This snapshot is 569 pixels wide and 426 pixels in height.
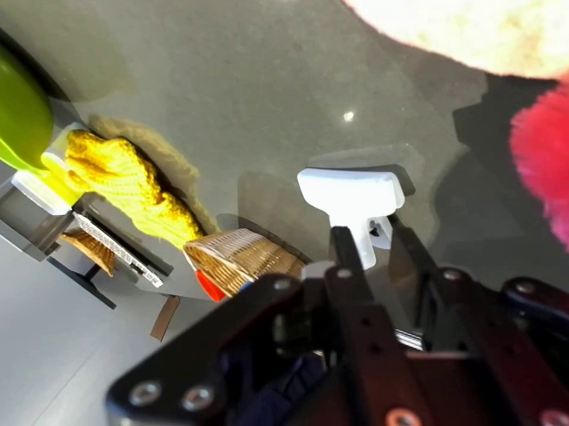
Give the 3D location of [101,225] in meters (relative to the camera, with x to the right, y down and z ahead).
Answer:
(-0.477, 0.032, 1.144)

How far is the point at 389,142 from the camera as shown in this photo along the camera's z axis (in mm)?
251

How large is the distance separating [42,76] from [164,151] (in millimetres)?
180

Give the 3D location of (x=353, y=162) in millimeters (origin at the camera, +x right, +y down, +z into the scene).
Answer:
(46, -34, 288)

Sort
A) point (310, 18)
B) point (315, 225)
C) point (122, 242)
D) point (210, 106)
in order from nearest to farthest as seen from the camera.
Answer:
point (310, 18), point (210, 106), point (315, 225), point (122, 242)

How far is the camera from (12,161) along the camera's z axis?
581 mm

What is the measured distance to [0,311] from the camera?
3261 millimetres

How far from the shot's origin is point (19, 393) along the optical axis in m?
3.246

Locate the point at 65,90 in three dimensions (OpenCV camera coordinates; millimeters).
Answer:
(-251, -141, 505)

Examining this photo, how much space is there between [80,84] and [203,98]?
0.669ft

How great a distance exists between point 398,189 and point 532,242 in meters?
0.081

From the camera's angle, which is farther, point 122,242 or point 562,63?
point 122,242

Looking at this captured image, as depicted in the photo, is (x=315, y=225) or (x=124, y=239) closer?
(x=315, y=225)

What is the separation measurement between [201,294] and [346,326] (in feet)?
3.315

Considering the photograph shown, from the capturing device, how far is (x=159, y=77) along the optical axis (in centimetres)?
35.3

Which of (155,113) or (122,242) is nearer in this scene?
(155,113)

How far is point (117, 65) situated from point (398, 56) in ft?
0.888

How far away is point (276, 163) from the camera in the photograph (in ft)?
1.148

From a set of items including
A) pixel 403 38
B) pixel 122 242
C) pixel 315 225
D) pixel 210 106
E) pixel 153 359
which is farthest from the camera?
pixel 122 242

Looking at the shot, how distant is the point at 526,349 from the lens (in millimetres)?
88

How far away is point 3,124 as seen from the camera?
1.537 ft

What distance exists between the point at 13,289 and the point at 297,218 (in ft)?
11.826

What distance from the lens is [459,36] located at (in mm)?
177
